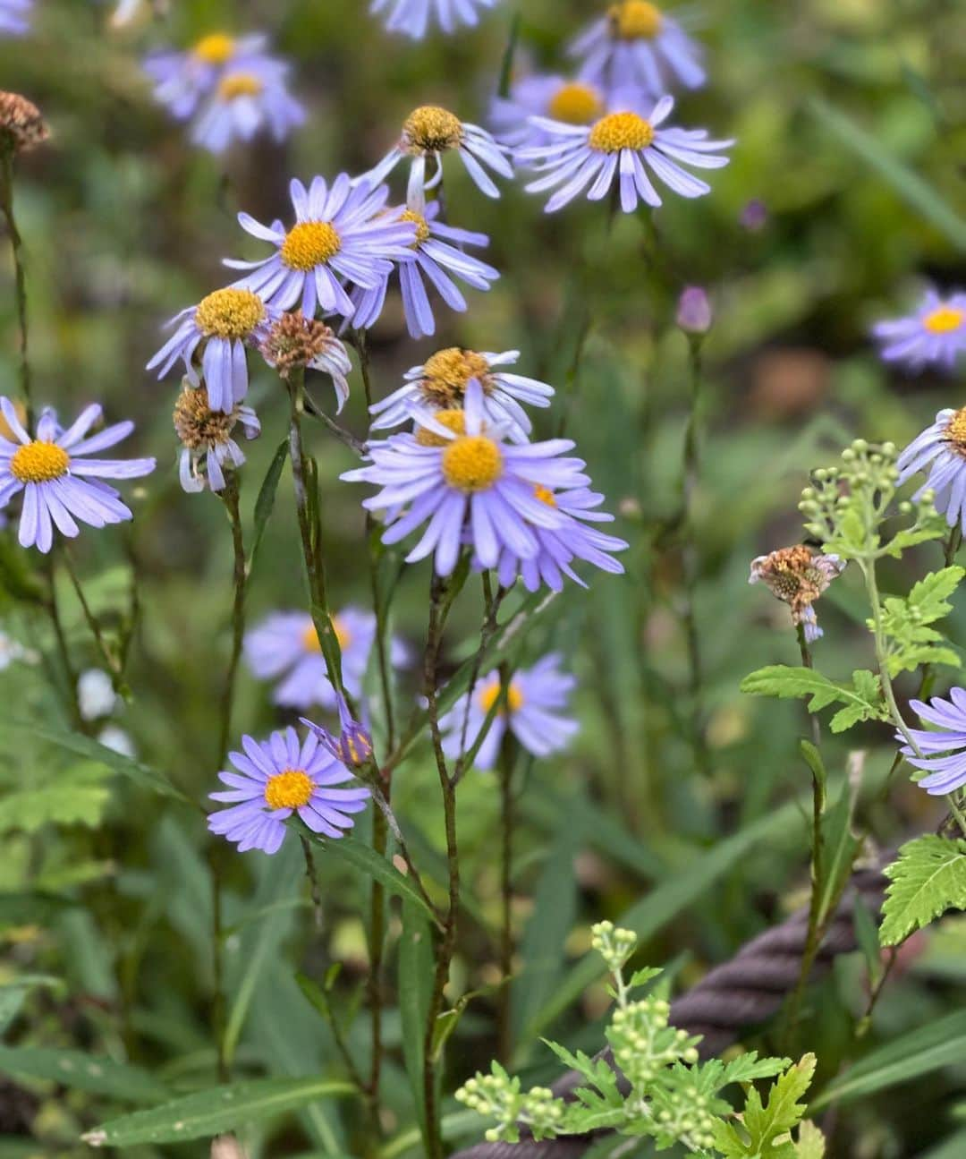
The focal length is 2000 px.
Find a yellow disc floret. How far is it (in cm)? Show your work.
Location: (230, 313)
Opposite edges: (195, 319), (264, 307)
Size in the image = sqrt((264 - 195)^2 + (319 - 307)^2) = 70 px
True size: about 1.3 cm
Distance = focal length * true size / size in the image = 2000 * 1.3 / 70 = 37.1 cm
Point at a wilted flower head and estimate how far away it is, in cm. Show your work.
Location: (797, 581)
Opposite edges: (775, 552), (821, 633)
Size in the image = sqrt((821 - 775)^2 + (633 - 552)^2) = 93 px
True size: about 1.7 cm
Distance = focal length * true size / size in the image = 2000 * 1.7 / 93 = 36.6 cm
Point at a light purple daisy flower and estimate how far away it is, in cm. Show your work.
Location: (467, 486)
Opposite edges: (342, 476), (585, 483)
Size in the image = sqrt((585 - 342)^2 + (483 - 476)^2) = 243 px
True size: about 4.0 cm
Distance = focal length * true size / size in the image = 2000 * 4.0 / 243 = 32.9 cm
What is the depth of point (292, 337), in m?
0.355
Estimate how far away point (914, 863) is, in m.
0.357
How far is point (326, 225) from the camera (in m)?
0.382
